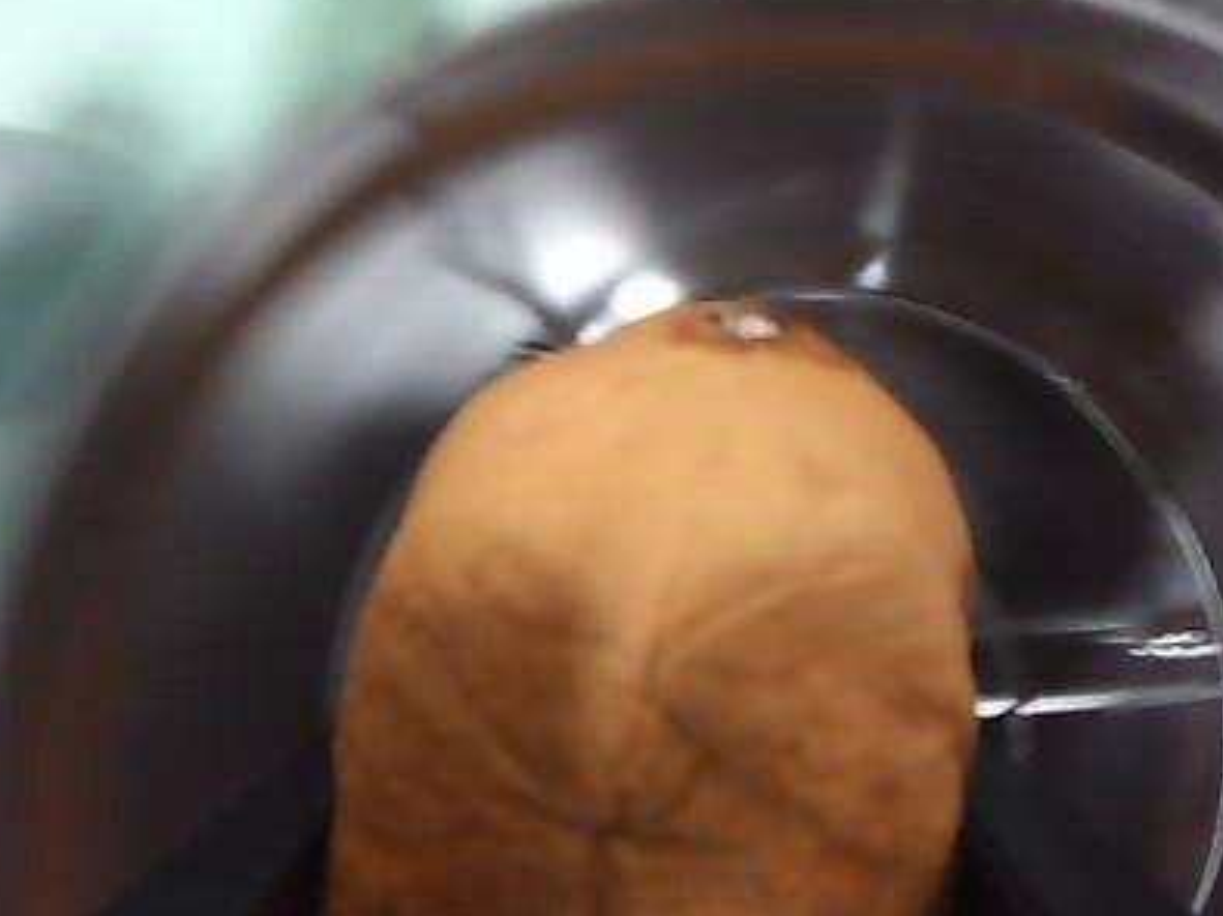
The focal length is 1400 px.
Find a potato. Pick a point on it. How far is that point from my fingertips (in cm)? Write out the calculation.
Where the fingertips would meet: at (632, 757), depth ≈ 12.3 cm
Potato: at (662, 697), depth ≈ 8.5 cm
Ahead = object depth - fingertip depth = 8.5 - 12.3 = -3.8 cm
Right of the fingertips ≈ 0.2 cm
Down from the fingertips ≈ -1.3 cm
Total distance = sqrt(ahead^2 + right^2 + down^2) = sqrt((-3.8)^2 + 0.2^2 + (-1.3)^2) = 4.0 cm
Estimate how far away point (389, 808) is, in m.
0.09
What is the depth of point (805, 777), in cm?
8.4
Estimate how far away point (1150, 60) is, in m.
0.14
